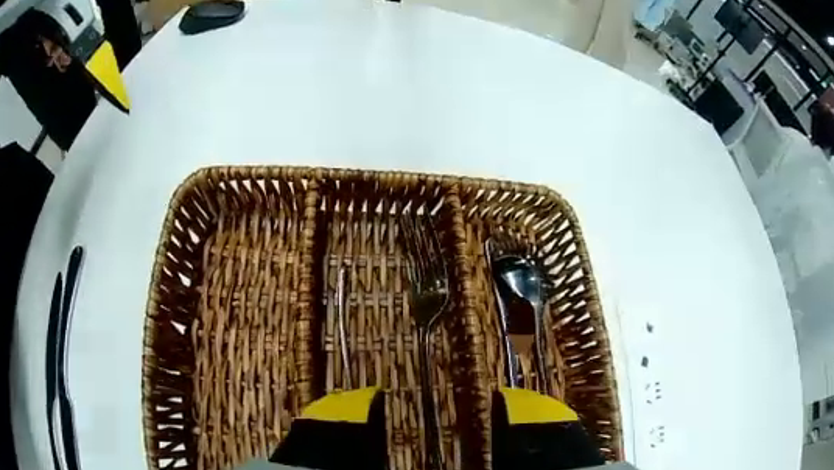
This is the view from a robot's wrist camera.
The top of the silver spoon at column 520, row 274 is 21 mm above the table.
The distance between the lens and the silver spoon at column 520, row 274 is 217 mm.
